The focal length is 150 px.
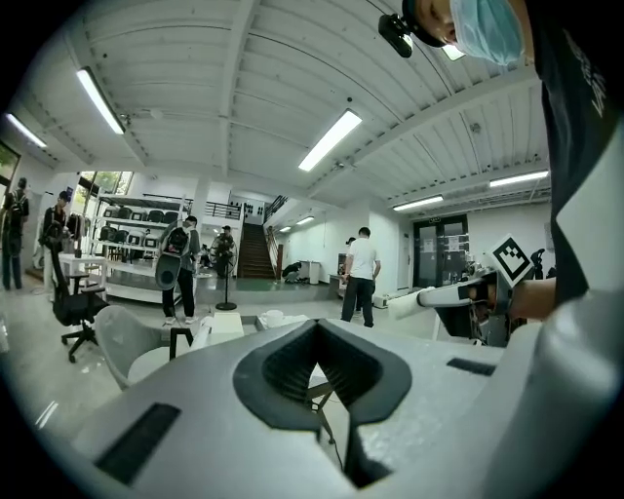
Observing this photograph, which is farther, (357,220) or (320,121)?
(357,220)

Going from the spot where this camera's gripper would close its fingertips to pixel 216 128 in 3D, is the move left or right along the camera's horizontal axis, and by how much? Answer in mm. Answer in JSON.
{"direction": "left", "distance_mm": 1524}

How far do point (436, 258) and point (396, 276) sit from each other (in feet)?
5.728

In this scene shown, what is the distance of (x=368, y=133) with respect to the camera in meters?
1.778

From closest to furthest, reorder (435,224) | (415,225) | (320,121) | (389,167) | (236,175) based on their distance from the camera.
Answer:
(320,121), (389,167), (236,175), (435,224), (415,225)

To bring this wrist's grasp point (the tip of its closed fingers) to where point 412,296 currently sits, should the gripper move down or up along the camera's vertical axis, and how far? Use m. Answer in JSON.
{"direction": "down", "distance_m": 0.027}

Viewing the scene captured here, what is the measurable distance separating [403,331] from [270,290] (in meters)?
2.858

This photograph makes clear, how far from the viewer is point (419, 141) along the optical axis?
5.555ft

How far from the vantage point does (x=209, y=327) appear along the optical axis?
654 mm

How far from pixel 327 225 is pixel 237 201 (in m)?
3.885

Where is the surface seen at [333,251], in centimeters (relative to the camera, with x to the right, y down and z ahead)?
(63.5, 10.4, 460.2)

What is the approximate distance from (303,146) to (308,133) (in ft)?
1.062

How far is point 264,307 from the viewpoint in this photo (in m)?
2.969

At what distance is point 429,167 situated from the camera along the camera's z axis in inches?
86.96

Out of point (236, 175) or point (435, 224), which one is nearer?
point (236, 175)

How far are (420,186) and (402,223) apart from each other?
5.776 feet

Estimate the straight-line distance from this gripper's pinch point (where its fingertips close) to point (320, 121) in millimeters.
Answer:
2390

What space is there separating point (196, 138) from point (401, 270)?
612.7 cm

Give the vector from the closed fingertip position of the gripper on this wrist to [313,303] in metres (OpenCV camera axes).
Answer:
(-0.015, 1.351, 3.517)

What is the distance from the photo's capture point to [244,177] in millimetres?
3009

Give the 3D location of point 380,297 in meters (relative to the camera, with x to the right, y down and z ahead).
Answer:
(1.661, 1.222, 3.382)

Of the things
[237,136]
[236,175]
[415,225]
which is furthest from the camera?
[415,225]

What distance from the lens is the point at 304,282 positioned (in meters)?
4.952

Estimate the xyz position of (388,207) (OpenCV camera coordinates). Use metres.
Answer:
(2.151, -1.199, 3.904)

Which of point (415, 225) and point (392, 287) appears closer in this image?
point (392, 287)

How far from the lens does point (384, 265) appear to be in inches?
150.04

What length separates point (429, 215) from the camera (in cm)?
392.4
